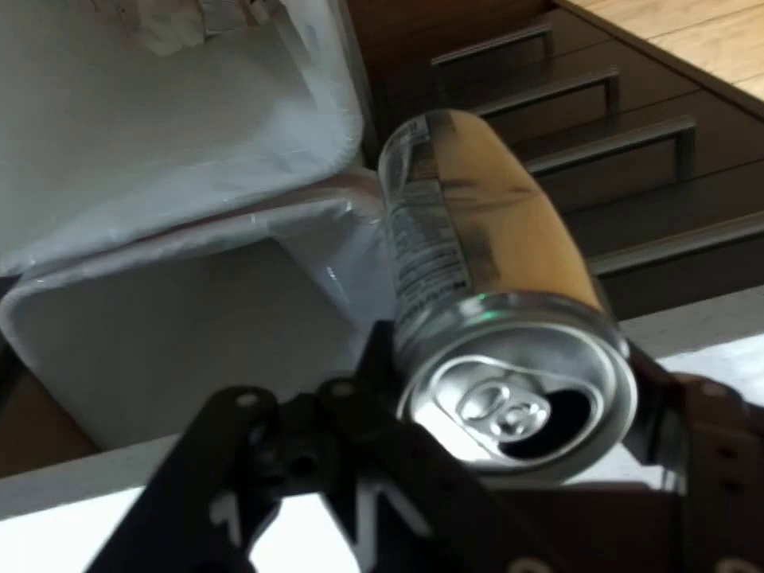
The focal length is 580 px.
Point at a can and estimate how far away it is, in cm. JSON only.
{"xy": [511, 351], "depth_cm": 13.6}
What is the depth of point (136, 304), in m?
0.66
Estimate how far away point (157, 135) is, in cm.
58.4
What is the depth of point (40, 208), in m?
0.52
